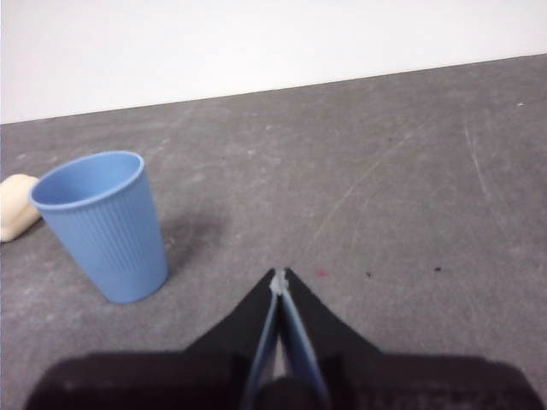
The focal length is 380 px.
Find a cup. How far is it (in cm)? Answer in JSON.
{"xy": [105, 224], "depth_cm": 26.8}
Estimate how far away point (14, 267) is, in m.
0.383
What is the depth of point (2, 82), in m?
0.775
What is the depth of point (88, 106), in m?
0.792
